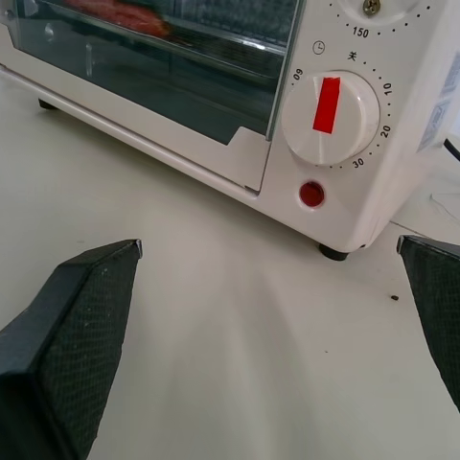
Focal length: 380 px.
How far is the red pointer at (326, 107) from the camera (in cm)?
15.9
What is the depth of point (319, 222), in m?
0.197
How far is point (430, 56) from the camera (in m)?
0.153
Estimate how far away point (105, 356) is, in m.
0.076
